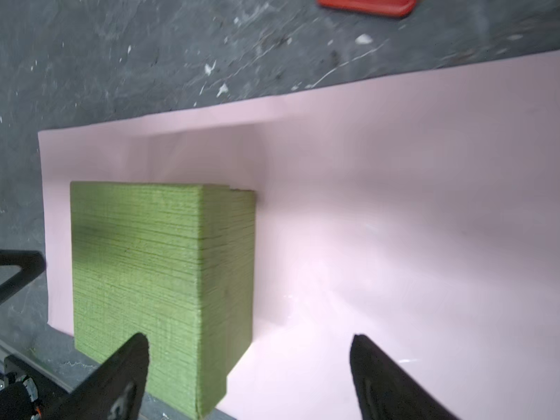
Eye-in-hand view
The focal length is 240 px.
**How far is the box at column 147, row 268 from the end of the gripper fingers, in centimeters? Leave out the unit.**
8.7

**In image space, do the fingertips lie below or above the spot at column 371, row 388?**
above

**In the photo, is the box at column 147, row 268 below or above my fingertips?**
above

